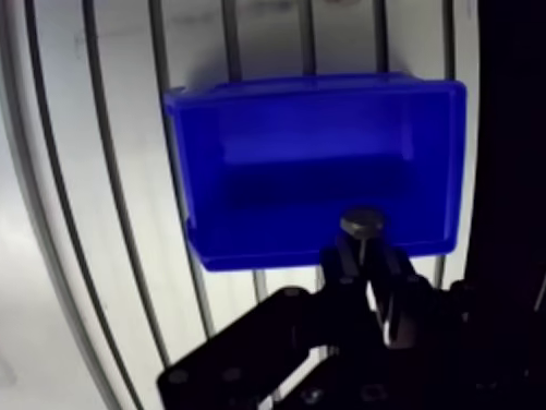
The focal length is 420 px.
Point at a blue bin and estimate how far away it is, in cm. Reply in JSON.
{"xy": [307, 147], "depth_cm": 28.7}
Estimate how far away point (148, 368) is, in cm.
37.0
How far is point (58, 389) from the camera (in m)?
0.371
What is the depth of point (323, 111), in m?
0.277
